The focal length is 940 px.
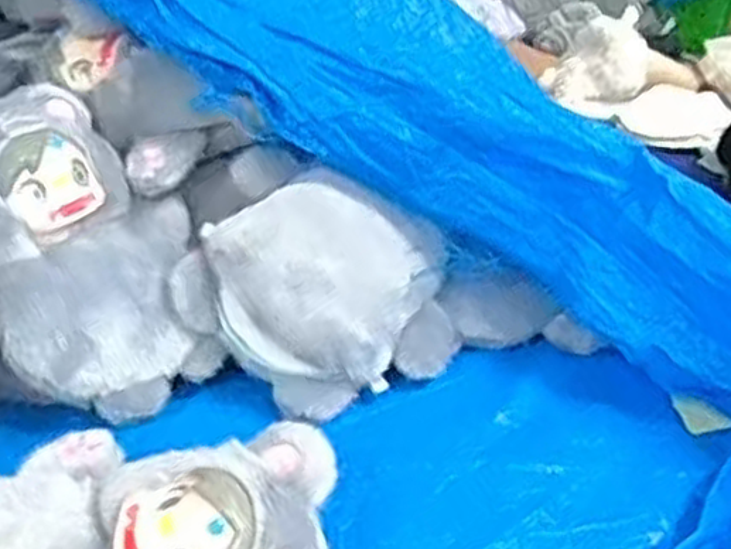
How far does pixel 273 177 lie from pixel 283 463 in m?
0.227

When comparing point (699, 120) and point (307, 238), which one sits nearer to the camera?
point (307, 238)

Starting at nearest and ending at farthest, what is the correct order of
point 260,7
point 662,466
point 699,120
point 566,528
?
point 566,528
point 662,466
point 260,7
point 699,120

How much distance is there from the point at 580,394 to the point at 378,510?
167 mm

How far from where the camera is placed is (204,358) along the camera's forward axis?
54.7cm

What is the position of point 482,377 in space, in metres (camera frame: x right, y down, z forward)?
(0.073, 0.064, 0.585)

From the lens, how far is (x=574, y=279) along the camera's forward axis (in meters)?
0.562

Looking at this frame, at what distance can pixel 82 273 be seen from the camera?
0.527 meters

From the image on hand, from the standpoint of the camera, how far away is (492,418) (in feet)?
1.800

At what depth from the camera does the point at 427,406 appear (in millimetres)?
557

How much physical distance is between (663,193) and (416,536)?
24.2cm

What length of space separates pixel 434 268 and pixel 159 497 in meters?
0.266

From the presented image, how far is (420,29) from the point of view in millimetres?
711

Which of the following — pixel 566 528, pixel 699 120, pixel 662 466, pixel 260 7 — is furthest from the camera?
pixel 699 120

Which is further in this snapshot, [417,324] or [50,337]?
[417,324]

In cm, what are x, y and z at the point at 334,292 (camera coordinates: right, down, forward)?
(-1.8, 1.0, 54.0)

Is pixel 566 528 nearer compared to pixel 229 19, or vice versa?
pixel 566 528

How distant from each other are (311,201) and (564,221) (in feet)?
0.503

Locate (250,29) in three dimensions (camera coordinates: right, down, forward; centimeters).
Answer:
(-6.8, -14.5, 55.6)

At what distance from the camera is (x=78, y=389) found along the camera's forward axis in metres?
0.507

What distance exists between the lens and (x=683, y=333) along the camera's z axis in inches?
21.51

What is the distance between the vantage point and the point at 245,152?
592mm

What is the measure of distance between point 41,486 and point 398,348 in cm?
22.7
